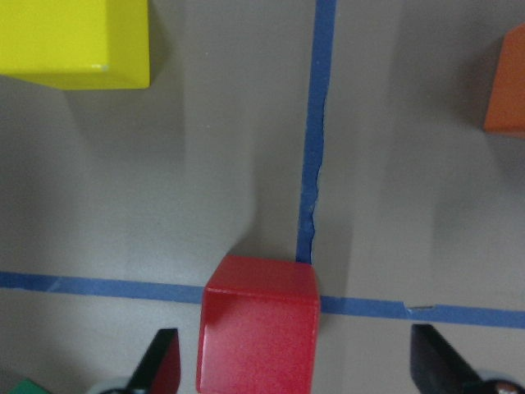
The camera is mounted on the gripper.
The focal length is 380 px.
With respect to the fingers, the red block at 259,316 is located on the left.
